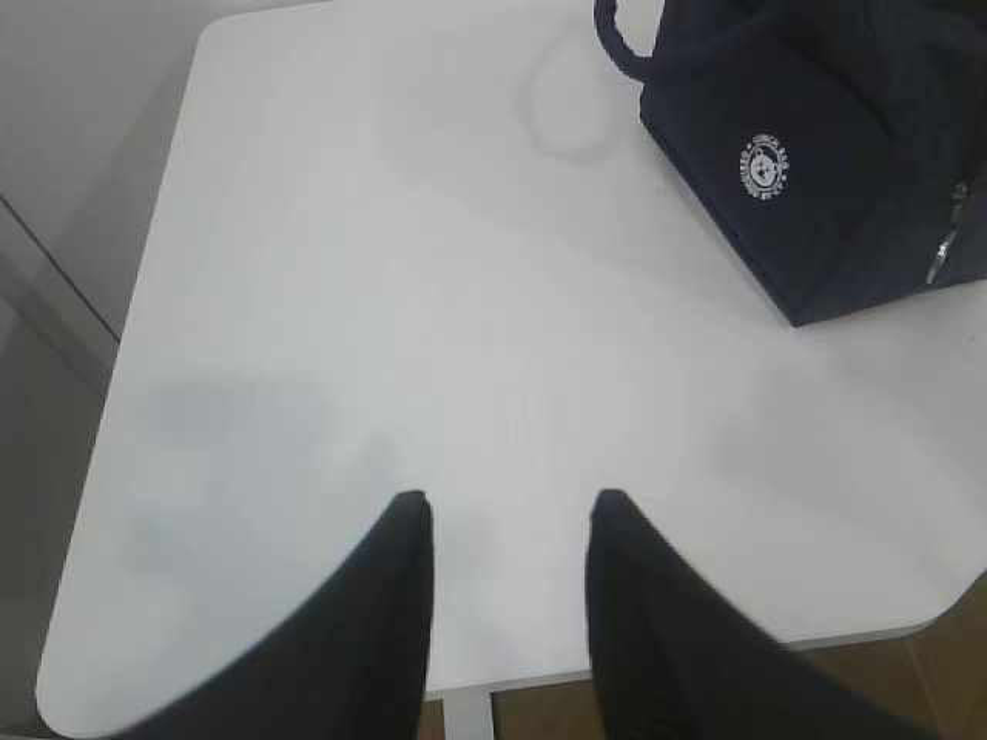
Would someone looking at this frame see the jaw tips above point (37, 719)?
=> yes
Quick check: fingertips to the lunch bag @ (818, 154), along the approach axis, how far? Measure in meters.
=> 0.28
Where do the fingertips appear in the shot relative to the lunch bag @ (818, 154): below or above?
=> below
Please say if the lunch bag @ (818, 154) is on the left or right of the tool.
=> right
